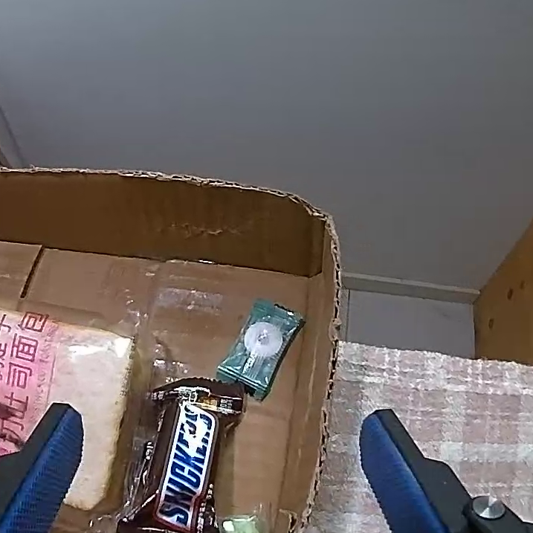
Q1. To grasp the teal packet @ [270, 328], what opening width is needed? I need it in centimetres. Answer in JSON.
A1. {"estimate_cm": 2.4}

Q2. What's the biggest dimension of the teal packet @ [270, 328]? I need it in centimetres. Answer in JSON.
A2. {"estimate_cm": 4.3}

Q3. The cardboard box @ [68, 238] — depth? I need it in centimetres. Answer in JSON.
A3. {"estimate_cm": 25.4}

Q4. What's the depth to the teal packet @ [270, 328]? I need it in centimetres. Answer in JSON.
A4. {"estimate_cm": 22.2}

